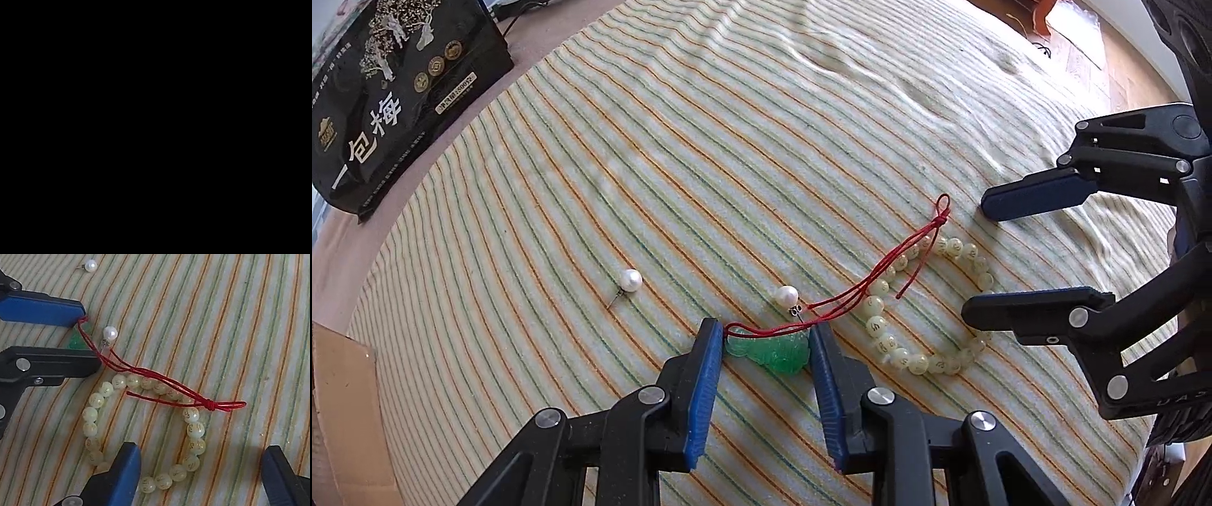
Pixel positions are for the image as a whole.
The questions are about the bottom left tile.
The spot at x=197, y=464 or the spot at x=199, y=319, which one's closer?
The spot at x=197, y=464.
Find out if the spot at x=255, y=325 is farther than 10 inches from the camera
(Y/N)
N.
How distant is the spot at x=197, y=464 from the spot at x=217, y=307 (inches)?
3.3 inches.
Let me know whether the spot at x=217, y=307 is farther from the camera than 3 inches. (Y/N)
Y.
